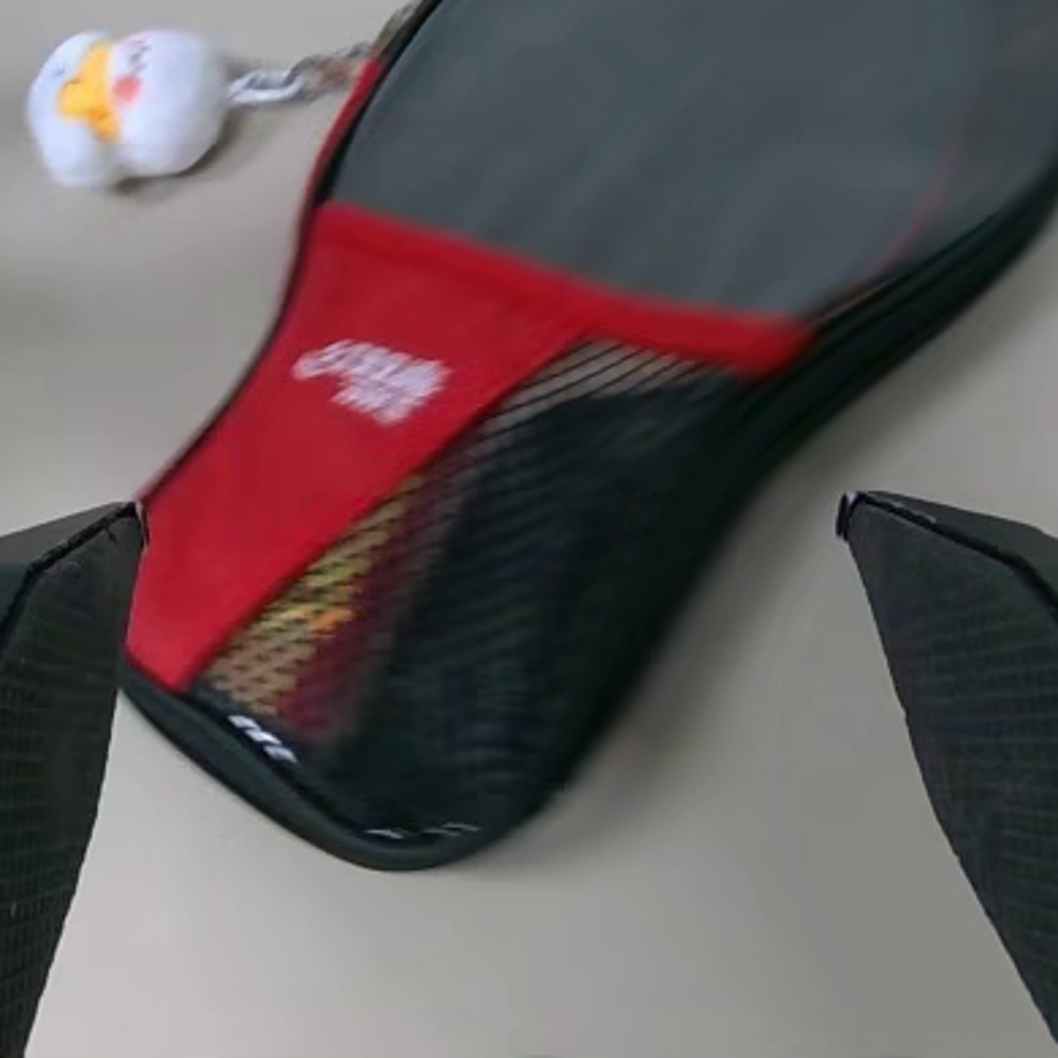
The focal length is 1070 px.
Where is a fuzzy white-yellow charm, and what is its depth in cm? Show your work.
Location: (128, 101)
Edge pixels: (27, 114), (223, 105)
Size in the image = sqrt((223 - 27)^2 + (114 - 105)^2) = 196 px
Actual size: about 6.2 cm
Depth = focal length * actual size / size in the image = 1070 * 6.2 / 196 = 33.8 cm
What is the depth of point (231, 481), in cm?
24.0
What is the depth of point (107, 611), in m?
0.094
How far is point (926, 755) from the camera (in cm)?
9.2
